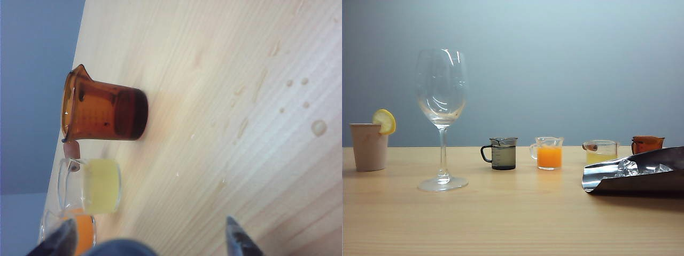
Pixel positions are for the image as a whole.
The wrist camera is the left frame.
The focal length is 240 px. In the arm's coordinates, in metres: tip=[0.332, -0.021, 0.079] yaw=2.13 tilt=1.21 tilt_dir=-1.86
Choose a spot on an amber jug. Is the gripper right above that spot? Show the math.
Amber jug: pixel (101, 114)
Going straight down, the gripper lands at: (237, 216)
Error right in the picture ≈ -0.098 m
Error up in the picture ≈ 0.066 m
Picture right, in the arm's axes = (cos(yaw), sin(yaw)) = (cos(2.13), sin(2.13)) = (-0.531, 0.848)
Picture up, in the arm's axes = (-sin(yaw), cos(yaw)) = (-0.848, -0.531)
Move = error right · picture right + error up · picture up = -0.098 · (-0.531, 0.848) + 0.066 · (-0.848, -0.531) = (-0.004, -0.118) m
New position = tip + move = (0.332, -0.021) + (-0.004, -0.118) = (0.328, -0.139) m
Length of the move = √((-0.004)² + (-0.118)²) = 0.118 m
Lined up (within 0.02 m)? 0.118 ≥ 0.02, so no
